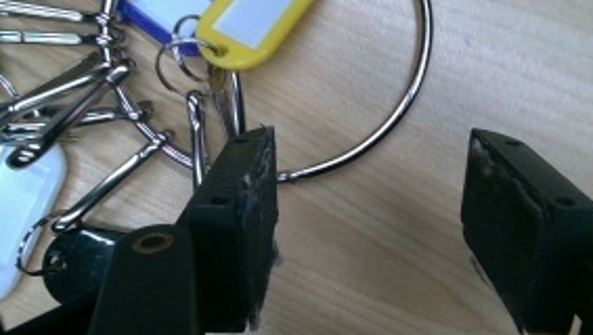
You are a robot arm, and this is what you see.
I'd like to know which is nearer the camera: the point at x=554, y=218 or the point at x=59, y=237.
point at x=554, y=218

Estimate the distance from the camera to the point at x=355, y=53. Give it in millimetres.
125

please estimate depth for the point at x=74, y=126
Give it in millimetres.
127

